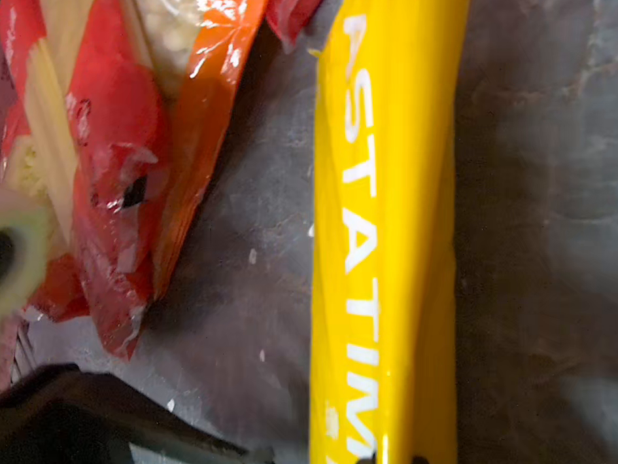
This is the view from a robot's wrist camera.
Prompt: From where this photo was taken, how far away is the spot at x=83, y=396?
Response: 0.176 metres

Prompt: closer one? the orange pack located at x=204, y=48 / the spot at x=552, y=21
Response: The spot at x=552, y=21

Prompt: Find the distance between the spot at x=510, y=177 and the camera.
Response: 0.117 metres

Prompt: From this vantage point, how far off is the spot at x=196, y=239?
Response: 0.269 metres

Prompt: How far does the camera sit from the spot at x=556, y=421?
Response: 0.102 metres

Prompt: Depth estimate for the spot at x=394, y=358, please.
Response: 0.080 metres

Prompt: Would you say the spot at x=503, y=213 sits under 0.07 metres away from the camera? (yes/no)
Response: No

